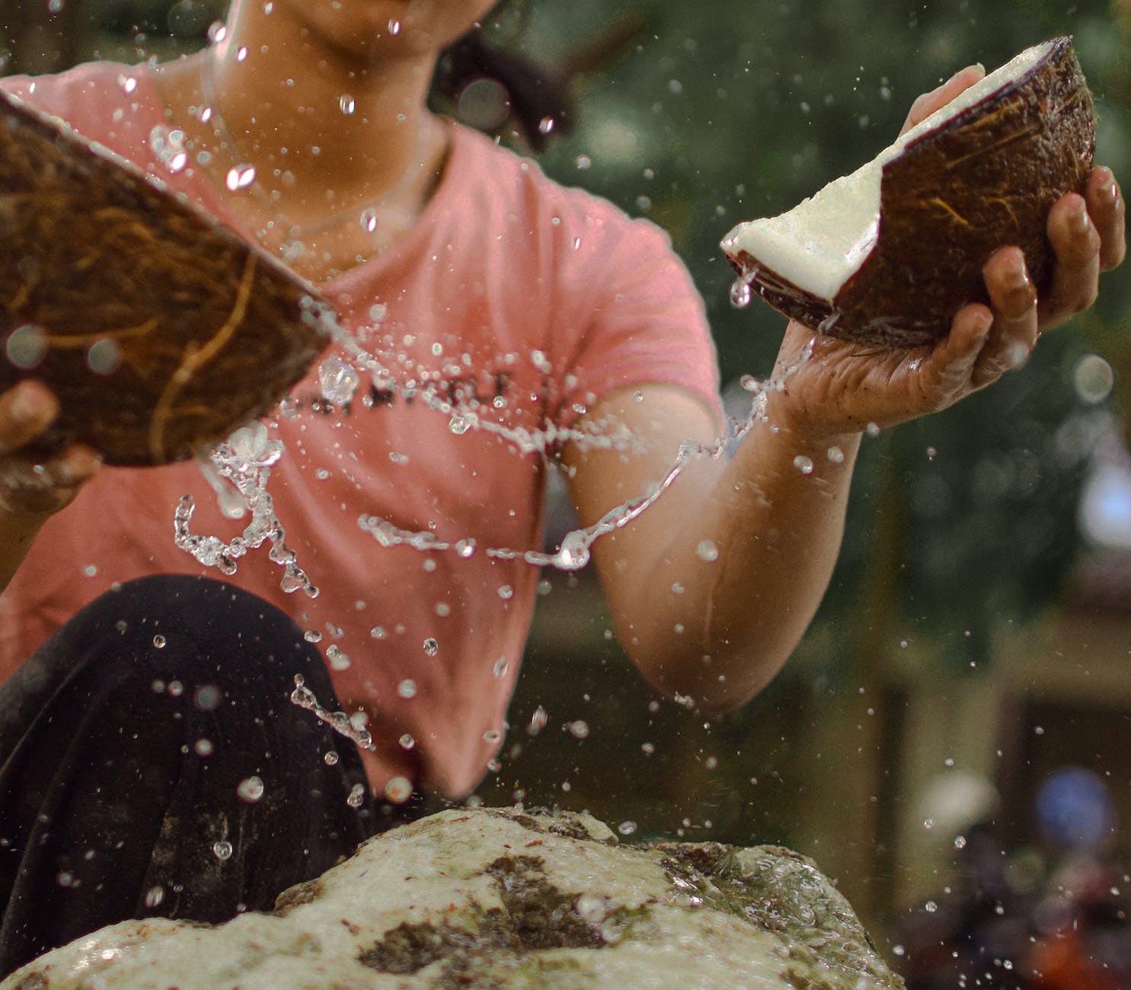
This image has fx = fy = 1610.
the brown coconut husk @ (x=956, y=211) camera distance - 0.488 m.
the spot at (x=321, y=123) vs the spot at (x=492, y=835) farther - The spot at (x=321, y=123).
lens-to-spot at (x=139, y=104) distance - 0.696 m.
